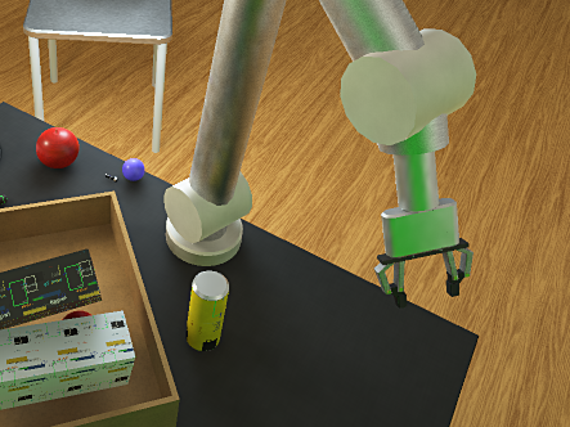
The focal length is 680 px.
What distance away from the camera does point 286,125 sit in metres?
2.500

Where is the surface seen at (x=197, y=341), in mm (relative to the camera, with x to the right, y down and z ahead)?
(-133, 191, 1039)

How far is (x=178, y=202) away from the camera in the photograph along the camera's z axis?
111.4 centimetres

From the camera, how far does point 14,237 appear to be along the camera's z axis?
113.0 centimetres

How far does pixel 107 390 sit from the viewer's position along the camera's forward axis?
98.3cm

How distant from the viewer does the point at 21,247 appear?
112.5 centimetres

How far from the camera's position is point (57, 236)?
1.156m

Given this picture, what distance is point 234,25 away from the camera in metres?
0.849

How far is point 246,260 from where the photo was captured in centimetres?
120.1

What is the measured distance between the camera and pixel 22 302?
840 millimetres
